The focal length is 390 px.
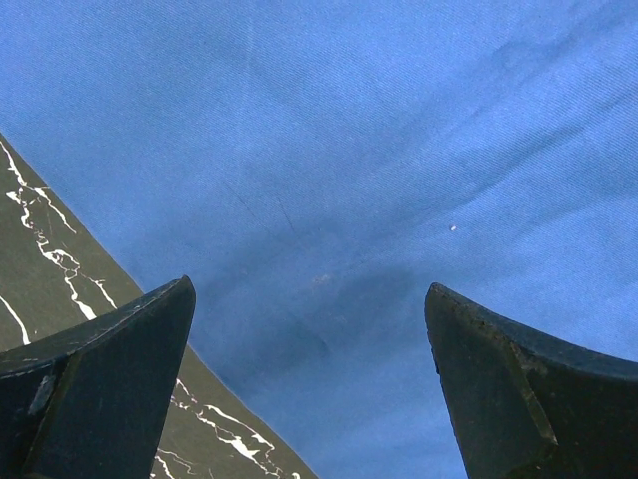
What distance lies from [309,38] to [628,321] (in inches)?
6.74

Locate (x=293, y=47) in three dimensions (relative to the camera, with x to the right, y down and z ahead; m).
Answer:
(-0.009, -0.068, 0.139)

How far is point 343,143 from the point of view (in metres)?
0.15

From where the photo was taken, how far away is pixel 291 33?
0.450 ft

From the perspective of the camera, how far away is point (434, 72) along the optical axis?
0.453ft

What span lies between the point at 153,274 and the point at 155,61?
0.294 feet

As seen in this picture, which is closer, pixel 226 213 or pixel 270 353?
pixel 226 213

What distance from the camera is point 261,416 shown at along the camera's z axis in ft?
0.66

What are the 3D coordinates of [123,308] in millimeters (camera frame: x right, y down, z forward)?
(-56, 20, 111)

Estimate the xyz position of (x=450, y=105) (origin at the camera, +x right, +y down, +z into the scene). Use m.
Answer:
(0.047, -0.048, 0.141)

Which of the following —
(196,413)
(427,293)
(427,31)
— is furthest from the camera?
(196,413)

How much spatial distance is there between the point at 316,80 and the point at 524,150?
80mm

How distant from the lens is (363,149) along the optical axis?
0.487ft

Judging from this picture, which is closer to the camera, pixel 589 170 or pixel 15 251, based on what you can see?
pixel 589 170

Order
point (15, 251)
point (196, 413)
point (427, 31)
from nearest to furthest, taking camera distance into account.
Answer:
point (427, 31) < point (15, 251) < point (196, 413)

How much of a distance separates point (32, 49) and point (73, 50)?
0.056 ft

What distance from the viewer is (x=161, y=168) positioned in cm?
15.8

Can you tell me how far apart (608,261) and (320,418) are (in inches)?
5.74

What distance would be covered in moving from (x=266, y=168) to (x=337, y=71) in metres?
0.04

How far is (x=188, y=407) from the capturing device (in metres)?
0.20

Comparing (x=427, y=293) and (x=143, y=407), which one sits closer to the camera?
(x=143, y=407)

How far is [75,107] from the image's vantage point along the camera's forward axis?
15.3 cm

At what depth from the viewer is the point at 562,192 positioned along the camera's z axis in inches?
5.84
